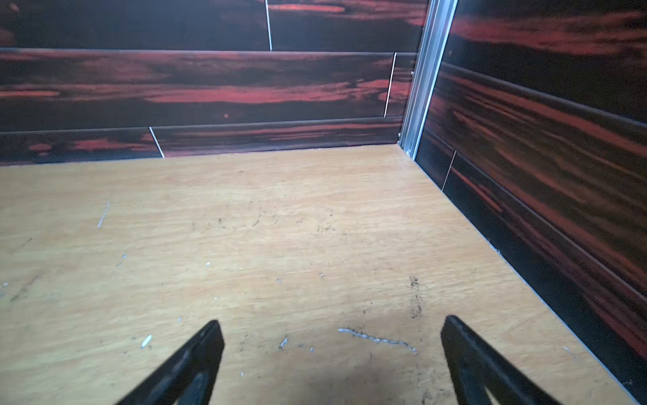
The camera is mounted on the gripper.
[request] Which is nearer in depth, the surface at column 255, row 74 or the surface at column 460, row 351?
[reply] The surface at column 460, row 351
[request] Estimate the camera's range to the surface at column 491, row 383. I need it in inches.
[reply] 2.7 inches
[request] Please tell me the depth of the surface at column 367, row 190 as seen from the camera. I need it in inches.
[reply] 13.7 inches
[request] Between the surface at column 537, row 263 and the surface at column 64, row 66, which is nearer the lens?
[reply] The surface at column 537, row 263
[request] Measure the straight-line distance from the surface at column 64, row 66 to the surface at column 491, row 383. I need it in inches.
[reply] 22.8 inches
